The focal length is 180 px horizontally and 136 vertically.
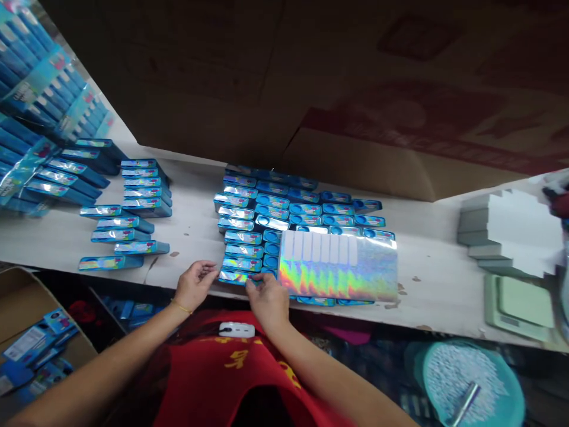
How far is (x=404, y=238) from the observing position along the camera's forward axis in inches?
26.03

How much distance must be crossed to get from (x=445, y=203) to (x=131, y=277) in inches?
39.14

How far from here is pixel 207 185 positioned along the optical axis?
52.6 cm

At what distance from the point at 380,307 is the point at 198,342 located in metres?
0.470

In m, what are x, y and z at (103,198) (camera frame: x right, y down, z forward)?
(-0.484, -0.054, 0.400)

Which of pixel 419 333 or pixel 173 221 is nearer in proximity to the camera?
pixel 173 221

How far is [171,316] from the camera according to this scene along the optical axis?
0.852 feet

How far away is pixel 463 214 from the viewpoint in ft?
2.556

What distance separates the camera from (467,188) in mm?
728

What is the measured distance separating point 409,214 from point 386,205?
87 millimetres

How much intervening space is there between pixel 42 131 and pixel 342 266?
74.2cm

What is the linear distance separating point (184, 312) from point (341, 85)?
1.733 feet

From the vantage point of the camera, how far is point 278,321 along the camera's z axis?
28.6cm

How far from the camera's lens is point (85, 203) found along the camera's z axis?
0.365 metres

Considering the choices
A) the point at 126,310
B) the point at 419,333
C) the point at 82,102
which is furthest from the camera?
the point at 419,333

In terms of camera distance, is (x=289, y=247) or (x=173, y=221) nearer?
(x=289, y=247)

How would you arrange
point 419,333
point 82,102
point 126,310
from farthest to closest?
point 419,333 → point 126,310 → point 82,102

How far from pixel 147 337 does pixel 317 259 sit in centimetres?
33.6

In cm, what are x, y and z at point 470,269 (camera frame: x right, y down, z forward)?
(53.4, 22.1, 69.6)

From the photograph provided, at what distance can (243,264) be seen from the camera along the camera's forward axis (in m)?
0.378

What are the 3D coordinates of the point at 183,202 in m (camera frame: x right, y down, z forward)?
(-0.289, -0.043, 0.479)

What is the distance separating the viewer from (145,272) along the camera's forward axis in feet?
1.259
